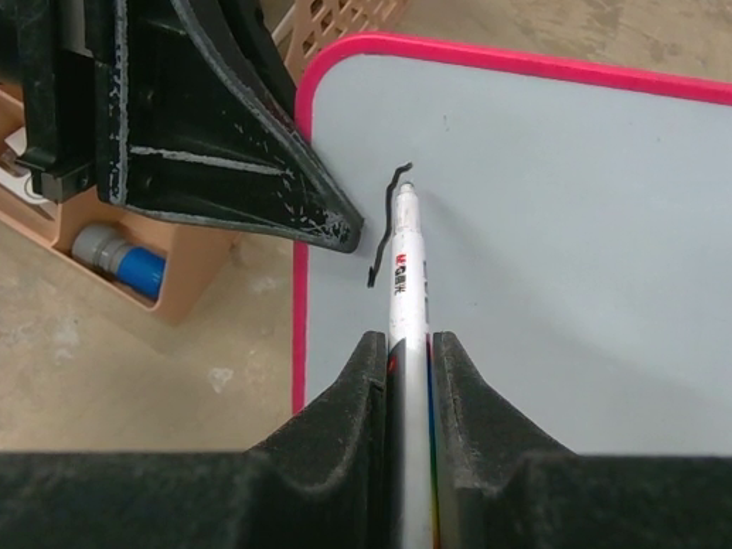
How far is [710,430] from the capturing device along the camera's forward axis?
253 mm

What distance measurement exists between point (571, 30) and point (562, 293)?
0.353 meters

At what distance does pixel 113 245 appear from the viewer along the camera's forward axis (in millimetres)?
418

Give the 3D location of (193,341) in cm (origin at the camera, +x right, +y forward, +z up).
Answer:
(-11.6, 42.8, -4.6)

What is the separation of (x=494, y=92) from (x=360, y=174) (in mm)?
54

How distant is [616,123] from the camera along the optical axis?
19.2 centimetres

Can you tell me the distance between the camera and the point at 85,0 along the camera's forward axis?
6.84 inches

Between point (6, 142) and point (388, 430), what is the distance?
0.430 m

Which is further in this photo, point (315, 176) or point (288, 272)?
point (288, 272)

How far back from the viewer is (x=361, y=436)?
3.33 inches

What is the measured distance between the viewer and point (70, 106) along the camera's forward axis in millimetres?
193

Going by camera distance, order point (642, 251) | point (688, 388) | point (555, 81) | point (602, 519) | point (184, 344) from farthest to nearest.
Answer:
point (184, 344) > point (688, 388) > point (642, 251) > point (555, 81) > point (602, 519)

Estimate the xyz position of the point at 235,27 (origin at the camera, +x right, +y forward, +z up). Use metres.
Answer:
(-0.041, 0.200, 0.079)

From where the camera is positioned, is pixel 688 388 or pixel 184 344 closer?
pixel 688 388

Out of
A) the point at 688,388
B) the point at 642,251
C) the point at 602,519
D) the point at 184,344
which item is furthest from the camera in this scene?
the point at 184,344

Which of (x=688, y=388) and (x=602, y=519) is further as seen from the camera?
(x=688, y=388)

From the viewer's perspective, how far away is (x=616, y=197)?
20.6 centimetres

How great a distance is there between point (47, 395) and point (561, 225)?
0.361m

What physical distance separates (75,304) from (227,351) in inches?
4.37

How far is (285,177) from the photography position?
209 millimetres

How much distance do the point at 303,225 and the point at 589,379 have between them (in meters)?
0.134

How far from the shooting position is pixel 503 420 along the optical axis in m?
0.089

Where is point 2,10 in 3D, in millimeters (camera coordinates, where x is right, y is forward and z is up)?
(-104, 186, 76)
